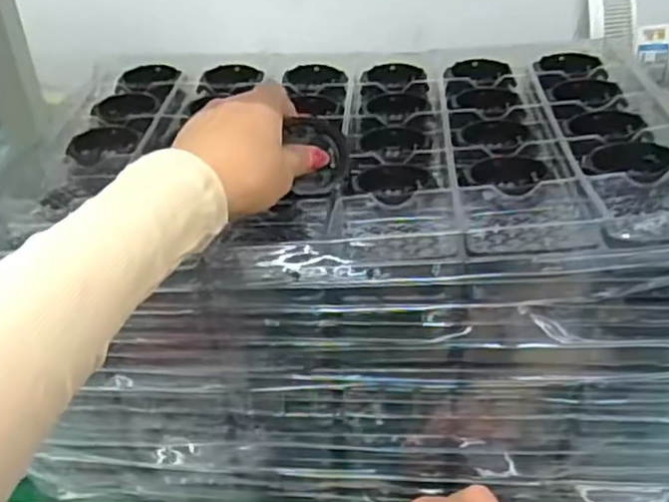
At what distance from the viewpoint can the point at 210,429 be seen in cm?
44.3

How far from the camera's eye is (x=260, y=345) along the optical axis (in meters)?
0.406

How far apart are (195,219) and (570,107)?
310 mm

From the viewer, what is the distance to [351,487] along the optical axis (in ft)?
1.543

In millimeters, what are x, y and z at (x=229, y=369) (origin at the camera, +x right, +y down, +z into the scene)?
(-63, 71, 414)

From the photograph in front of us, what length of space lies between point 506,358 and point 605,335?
0.054 meters

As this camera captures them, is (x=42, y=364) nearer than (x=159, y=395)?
Yes

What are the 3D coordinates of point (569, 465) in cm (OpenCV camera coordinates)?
(14.7, 13.4, 43.7)

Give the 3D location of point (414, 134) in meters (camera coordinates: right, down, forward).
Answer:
(0.056, -0.083, 0.496)

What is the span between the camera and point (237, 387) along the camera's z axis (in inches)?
16.55

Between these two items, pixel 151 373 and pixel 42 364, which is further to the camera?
pixel 151 373

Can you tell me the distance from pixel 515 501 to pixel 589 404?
0.311ft

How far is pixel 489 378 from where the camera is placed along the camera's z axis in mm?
400

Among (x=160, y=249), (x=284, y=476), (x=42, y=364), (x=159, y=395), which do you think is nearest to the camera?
(x=42, y=364)

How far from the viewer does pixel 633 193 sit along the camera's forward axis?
1.279 feet

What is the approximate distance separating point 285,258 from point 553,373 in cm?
16.5

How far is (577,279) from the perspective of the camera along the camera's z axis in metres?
0.364

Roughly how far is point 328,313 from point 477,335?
0.268 feet

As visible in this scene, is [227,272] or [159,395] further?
[159,395]

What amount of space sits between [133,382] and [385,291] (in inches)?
6.36

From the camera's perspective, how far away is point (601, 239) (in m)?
0.351

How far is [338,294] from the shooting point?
14.87 inches

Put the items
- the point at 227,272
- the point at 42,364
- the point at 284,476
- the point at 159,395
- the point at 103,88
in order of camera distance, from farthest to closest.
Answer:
the point at 103,88 > the point at 284,476 > the point at 159,395 > the point at 227,272 > the point at 42,364
